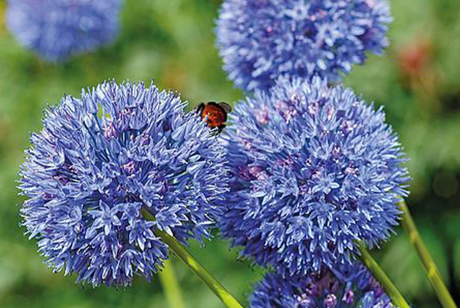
Quick one: depth of the green stem at pixel column 382, row 278? Roughly is fine. Tell me briefly. Somewhere near 26 centimetres.
